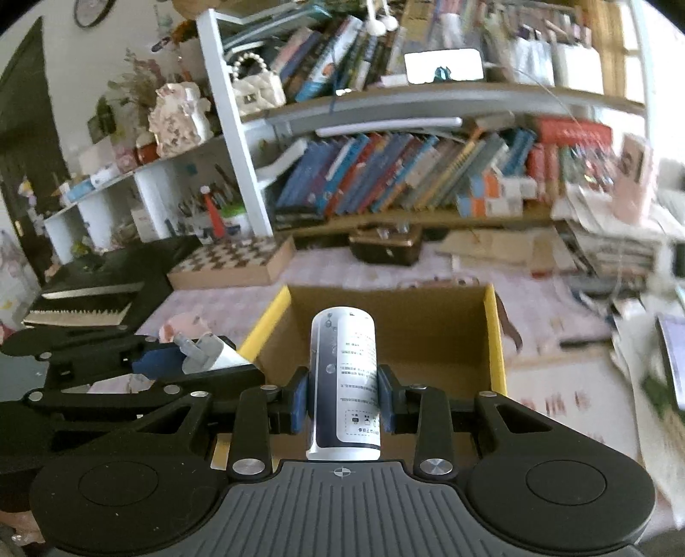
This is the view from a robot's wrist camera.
Input: Estimate the distance between the camera and the adapter near <201, 348>.
Output: The depth is 13.8 cm.
Input: Estimate the distance between the camera and the spot at <252, 393>.
Output: The depth is 9.2 cm.
Input: Estimate the distance between the camera and the spot at <543, 287>.
Output: The depth is 46.0 cm.
